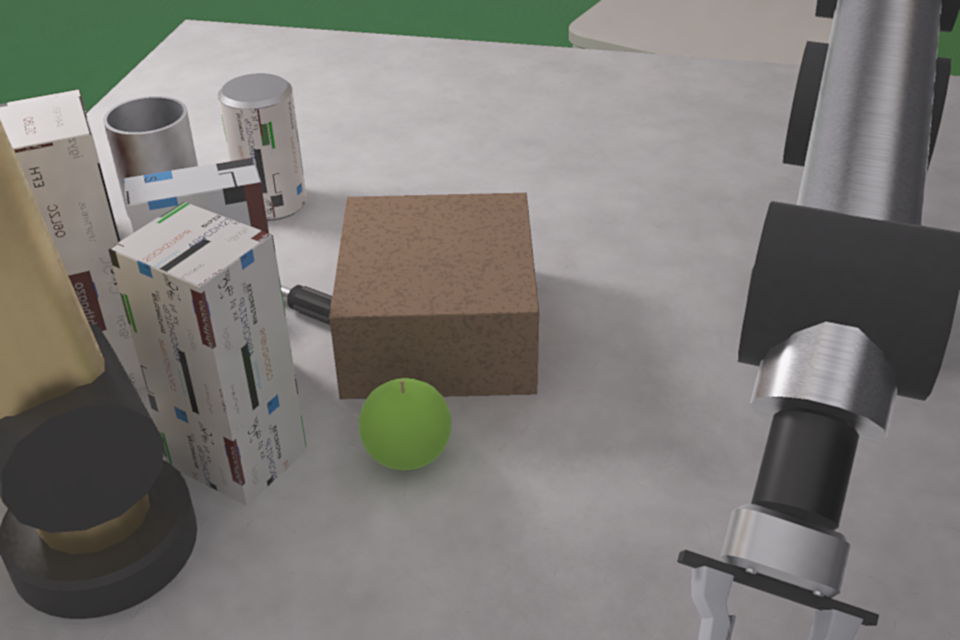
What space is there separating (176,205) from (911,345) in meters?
0.46

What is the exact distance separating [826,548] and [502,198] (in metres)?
0.45

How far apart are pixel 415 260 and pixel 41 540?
1.067 feet

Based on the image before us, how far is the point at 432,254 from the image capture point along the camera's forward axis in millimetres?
829

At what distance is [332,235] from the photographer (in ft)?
3.27

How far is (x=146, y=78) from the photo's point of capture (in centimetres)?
126.2

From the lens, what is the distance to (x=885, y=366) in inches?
21.27

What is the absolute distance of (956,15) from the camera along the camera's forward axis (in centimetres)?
76.8

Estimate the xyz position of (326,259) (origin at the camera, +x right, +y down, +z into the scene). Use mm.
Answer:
(-137, -54, 965)

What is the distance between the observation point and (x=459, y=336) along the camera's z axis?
2.567 ft

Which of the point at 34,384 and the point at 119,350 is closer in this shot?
the point at 34,384

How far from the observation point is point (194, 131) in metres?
1.16

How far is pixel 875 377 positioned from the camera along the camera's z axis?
1.755 feet

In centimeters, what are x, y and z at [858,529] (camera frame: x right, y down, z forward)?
(24.8, 13.7, 71.1)

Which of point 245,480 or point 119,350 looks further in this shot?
point 119,350

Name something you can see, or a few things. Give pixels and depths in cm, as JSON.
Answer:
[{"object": "can", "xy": [266, 137], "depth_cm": 96.0}]

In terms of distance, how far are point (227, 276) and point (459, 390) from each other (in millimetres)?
234

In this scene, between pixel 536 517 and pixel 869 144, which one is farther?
pixel 536 517
